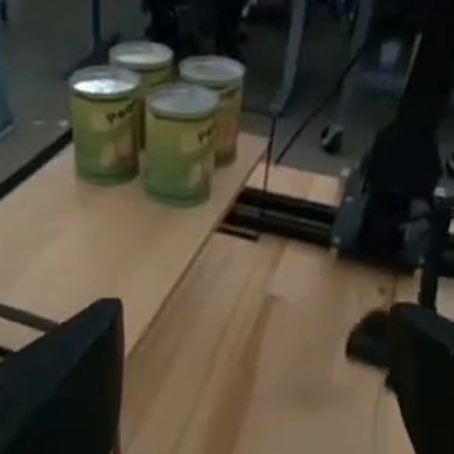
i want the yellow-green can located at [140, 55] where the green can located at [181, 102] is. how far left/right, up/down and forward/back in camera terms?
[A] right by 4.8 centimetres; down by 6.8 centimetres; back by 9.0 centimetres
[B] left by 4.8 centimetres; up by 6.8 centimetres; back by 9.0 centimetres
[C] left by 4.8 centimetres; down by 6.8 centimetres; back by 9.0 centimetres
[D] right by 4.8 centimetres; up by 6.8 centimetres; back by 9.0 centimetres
A
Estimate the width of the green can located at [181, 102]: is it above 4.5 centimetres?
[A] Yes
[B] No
A
